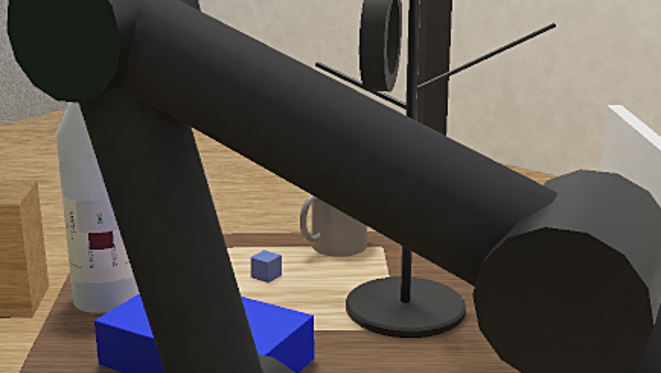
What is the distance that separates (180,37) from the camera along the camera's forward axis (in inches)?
26.56

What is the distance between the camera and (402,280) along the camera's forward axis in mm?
1232

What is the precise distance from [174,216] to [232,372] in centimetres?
13.5

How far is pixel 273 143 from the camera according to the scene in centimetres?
65.0

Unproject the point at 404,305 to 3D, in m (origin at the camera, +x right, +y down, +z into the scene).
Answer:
(0.093, 0.150, 1.235)

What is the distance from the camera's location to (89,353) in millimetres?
1139

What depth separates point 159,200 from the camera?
72.8 cm

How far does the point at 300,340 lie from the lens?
3.585 ft

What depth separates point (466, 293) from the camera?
4.271 ft

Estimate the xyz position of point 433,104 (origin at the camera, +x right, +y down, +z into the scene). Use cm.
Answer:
(29.7, -23.9, 286.3)

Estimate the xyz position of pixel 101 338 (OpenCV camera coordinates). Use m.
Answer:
(-0.263, 0.175, 1.098)

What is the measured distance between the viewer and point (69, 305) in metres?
1.26

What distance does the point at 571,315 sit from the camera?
569 millimetres
